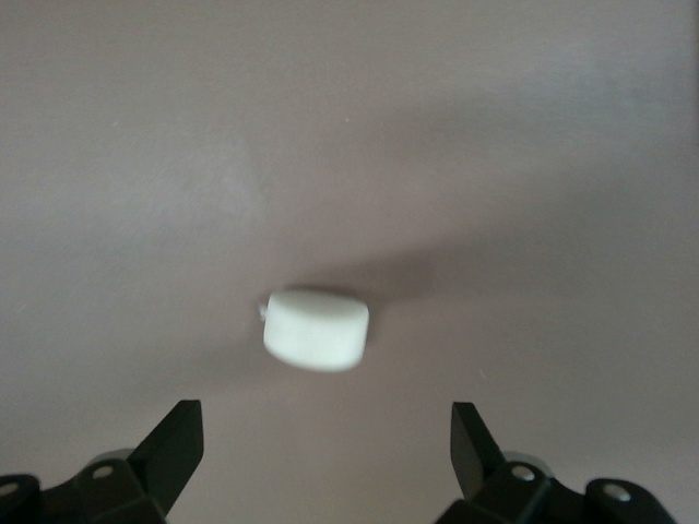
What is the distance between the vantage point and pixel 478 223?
26.8cm

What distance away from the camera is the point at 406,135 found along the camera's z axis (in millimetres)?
255

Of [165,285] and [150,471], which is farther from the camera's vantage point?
[165,285]

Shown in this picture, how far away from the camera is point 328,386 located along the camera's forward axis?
0.967ft

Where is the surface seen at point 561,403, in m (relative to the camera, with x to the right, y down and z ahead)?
(0.149, 0.097, 0.299)

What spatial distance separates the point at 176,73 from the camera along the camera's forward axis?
24.5 centimetres

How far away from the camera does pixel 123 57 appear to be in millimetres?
243

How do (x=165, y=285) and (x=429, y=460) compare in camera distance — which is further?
(x=429, y=460)

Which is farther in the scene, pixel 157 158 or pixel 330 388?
pixel 330 388

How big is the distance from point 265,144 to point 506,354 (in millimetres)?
210

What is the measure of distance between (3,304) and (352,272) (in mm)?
231

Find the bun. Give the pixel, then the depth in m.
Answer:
(317, 328), 0.241 m

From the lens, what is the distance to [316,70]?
0.24 m

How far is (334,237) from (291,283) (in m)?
0.04

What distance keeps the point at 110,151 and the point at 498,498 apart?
0.27 meters

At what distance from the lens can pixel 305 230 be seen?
0.27m

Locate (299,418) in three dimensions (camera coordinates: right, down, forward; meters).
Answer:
(-0.038, 0.108, 0.300)

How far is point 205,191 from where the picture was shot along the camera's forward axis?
261mm
